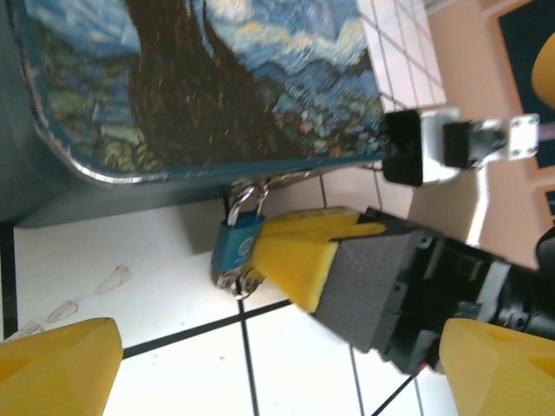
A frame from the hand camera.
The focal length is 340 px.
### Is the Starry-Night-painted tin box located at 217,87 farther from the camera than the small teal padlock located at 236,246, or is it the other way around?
small teal padlock

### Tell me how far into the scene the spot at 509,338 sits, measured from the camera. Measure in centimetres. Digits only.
8

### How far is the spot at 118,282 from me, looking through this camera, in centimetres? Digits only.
14

